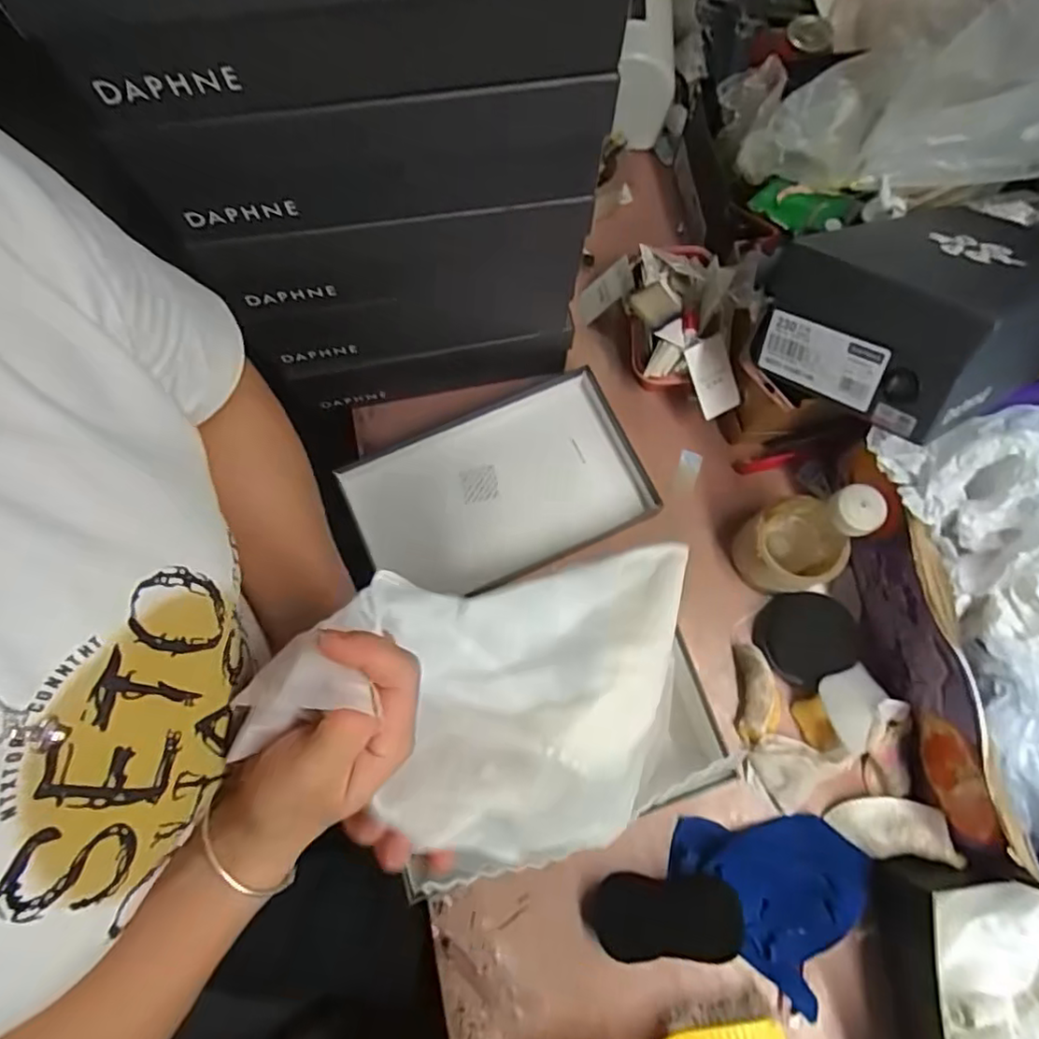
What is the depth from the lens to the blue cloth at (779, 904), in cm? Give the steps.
Edges: (806, 815), (808, 1022)
Actual size across the view ≈ 19.0 cm
Size in pixels = √((808 − 806)² + (1022 − 815)²) = 207 px
Focal length ≈ 620 px
Distance from the camera = focal length × actual size ÷ size in pixels = 620 × 19.0 ÷ 207 = 56.9 cm
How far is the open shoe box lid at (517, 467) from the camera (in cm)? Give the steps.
Edges: (367, 552), (626, 436)
Actual size across the view ≈ 31.5 cm
Size in pixels = √((626 − 367)² + (552 − 436)²) = 284 px
Distance from the camera = focal length × actual size ÷ size in pixels = 620 × 31.5 ÷ 284 = 68.8 cm
